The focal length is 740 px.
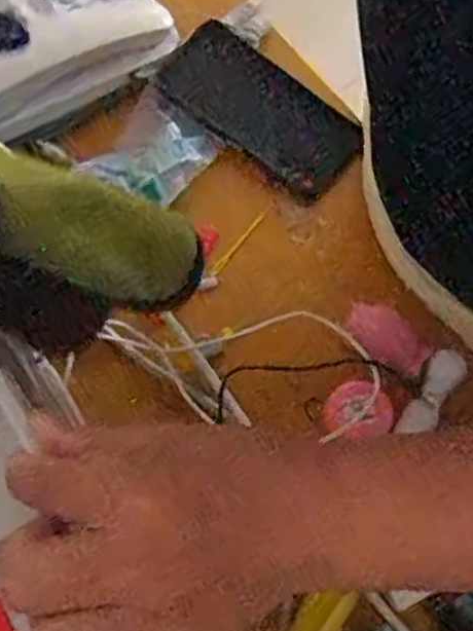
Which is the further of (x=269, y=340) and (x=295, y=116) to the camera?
(x=295, y=116)

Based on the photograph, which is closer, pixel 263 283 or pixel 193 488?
pixel 193 488

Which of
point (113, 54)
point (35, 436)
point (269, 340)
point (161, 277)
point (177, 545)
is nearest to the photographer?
point (177, 545)

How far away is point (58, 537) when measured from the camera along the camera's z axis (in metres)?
0.241

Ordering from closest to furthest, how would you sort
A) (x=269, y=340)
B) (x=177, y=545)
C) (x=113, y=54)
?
(x=177, y=545) → (x=269, y=340) → (x=113, y=54)

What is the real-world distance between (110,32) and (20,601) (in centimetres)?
48.7

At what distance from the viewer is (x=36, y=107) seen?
0.578 m

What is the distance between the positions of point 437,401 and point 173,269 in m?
0.217

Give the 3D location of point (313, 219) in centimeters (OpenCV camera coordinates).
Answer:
(6.0, -7.5, 58.4)

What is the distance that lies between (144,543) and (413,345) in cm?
31.8

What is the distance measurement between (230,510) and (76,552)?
0.175 feet

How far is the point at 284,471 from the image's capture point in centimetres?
25.9

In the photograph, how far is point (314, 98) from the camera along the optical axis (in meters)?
0.608

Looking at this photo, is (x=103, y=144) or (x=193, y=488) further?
(x=103, y=144)

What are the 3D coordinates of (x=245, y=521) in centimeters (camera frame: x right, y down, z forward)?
(0.3, 7.0, 24.8)

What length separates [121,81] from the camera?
0.612 metres

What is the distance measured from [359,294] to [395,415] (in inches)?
4.05

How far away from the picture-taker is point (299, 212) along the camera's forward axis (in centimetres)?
58.6

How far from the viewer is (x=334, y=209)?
23.03 inches

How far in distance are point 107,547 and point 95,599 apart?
17mm

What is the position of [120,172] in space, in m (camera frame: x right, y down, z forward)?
(-0.087, -0.107, 0.558)

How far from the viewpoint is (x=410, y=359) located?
0.510 meters

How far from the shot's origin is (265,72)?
615 mm
